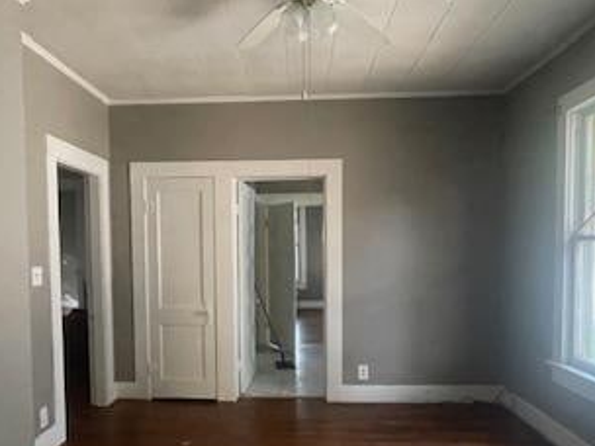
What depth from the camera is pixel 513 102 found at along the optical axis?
4243mm

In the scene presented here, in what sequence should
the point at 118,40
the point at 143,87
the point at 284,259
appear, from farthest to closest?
the point at 284,259 → the point at 143,87 → the point at 118,40

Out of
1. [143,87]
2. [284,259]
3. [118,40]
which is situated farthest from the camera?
[284,259]

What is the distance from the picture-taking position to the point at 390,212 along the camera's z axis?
4.37 metres

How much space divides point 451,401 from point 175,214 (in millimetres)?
2823

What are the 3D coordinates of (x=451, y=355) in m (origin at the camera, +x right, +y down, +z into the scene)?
(1.28, 1.14, 4.30)

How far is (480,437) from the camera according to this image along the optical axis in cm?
346

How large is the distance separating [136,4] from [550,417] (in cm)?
360

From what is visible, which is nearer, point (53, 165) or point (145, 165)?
point (53, 165)

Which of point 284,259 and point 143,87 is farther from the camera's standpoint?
point 284,259

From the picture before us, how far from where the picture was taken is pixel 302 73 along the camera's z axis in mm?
3870

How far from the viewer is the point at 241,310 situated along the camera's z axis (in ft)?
14.9

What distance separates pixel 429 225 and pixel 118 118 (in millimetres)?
2778

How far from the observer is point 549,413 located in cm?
348

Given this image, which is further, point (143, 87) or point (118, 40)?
point (143, 87)

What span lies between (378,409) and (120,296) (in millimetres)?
2377

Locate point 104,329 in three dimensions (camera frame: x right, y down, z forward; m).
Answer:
(-1.60, 0.90, 4.06)

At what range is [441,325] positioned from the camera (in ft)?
14.2

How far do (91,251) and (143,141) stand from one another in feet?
3.38

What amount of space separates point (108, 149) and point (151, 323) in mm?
1530

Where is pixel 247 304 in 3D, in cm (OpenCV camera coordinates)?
(-49, 80, 480)

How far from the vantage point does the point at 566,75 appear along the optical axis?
11.4 ft

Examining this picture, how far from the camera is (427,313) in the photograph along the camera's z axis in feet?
14.2
